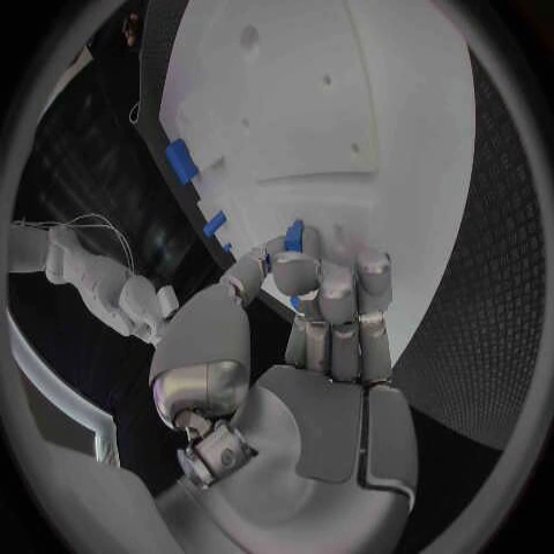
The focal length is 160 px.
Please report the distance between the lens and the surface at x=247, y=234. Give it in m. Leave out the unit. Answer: 0.230
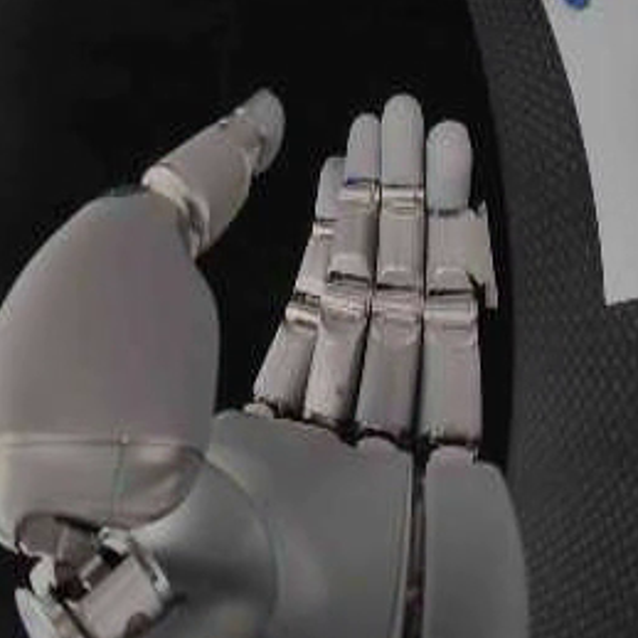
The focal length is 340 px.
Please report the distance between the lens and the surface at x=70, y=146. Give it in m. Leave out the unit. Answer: 0.570
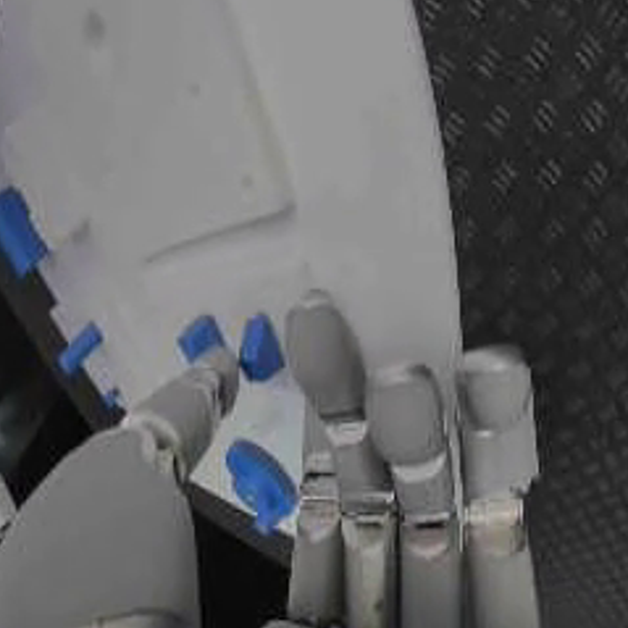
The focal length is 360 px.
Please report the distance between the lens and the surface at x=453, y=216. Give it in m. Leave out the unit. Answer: 0.103
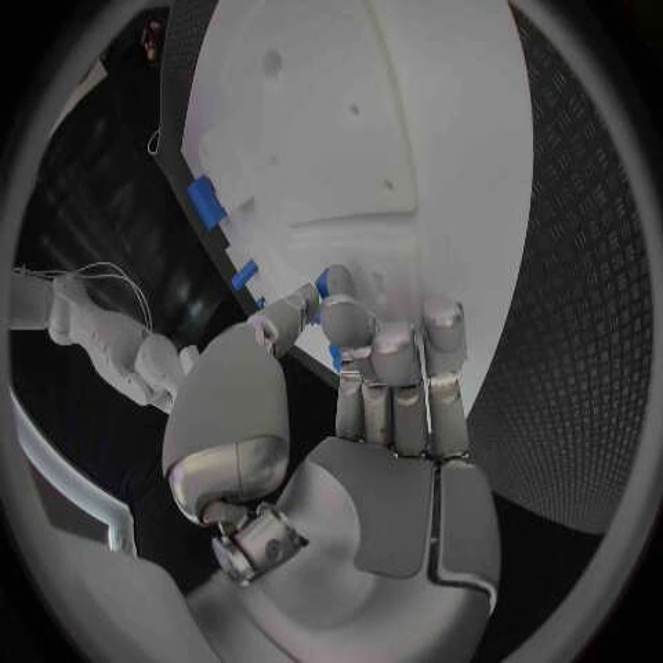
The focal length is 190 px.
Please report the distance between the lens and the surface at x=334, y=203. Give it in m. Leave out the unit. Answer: 0.099
